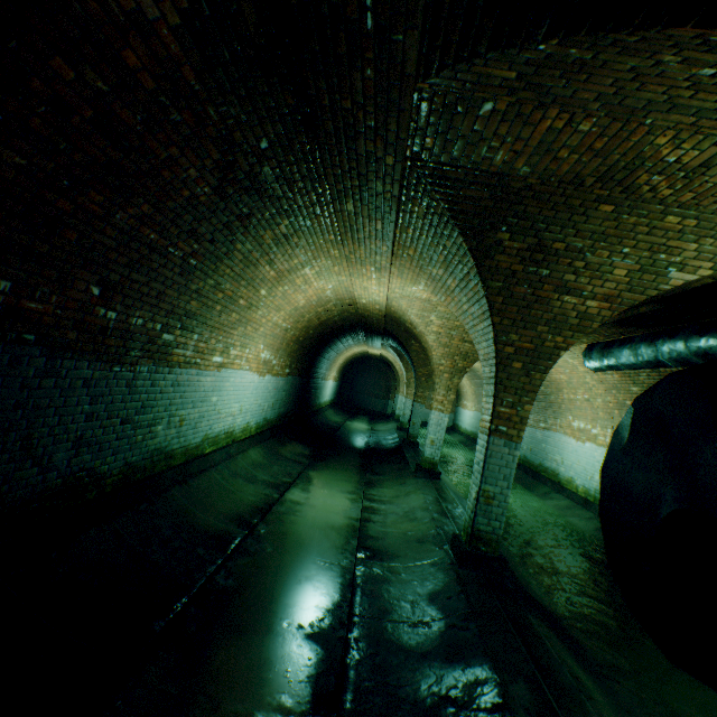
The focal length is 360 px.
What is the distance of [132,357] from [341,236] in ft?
10.7

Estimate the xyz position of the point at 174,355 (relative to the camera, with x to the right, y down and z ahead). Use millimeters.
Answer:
(-2586, -39, 5031)

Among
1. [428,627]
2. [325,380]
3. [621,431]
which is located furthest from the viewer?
[325,380]

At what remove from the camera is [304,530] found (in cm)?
607

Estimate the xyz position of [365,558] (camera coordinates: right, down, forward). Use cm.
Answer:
(11, 295, 528)

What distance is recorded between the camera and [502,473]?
16.4ft

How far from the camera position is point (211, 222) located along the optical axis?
4.22 m

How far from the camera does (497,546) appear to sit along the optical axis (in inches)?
194

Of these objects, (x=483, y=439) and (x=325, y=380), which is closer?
(x=483, y=439)

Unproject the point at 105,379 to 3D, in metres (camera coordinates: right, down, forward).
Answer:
(-2.73, 0.22, 3.88)

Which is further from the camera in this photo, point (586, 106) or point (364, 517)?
point (364, 517)

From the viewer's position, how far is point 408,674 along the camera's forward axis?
321cm

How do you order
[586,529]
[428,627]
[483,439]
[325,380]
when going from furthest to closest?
[325,380] → [586,529] → [483,439] → [428,627]

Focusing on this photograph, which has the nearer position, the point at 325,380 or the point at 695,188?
the point at 695,188

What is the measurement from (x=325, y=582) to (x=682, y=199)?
5.68 meters

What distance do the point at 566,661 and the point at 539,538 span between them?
5.52 meters

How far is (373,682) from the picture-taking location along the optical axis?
3096 millimetres

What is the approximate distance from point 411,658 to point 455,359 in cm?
725

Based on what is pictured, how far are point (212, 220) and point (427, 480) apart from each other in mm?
8047

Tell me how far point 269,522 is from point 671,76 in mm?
6801

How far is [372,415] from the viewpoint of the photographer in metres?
30.0

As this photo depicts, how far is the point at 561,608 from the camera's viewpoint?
501 cm

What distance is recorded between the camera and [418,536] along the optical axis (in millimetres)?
6062
